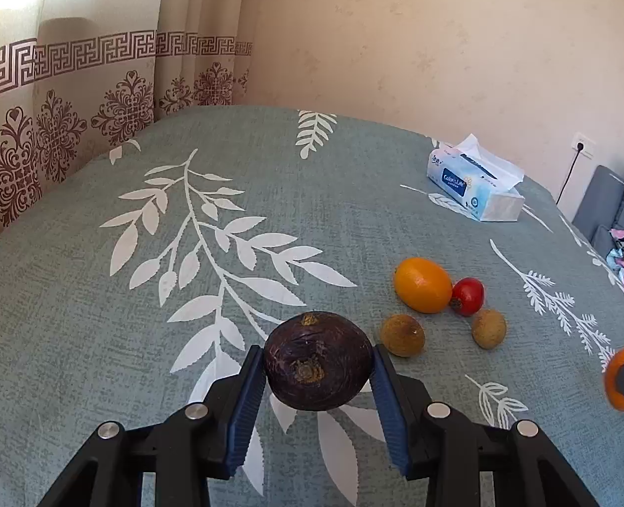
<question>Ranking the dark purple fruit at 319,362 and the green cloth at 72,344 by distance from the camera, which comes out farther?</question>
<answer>green cloth</answer>
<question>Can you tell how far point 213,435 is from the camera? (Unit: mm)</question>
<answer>68</answer>
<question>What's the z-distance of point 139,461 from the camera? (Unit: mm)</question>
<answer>58</answer>
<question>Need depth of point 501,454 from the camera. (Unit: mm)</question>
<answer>56</answer>
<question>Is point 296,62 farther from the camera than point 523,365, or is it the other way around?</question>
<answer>point 296,62</answer>
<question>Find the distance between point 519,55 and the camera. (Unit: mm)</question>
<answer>829</answer>
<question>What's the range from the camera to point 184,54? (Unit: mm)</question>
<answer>478</answer>
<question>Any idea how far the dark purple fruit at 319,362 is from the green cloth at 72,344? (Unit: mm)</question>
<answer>148</answer>
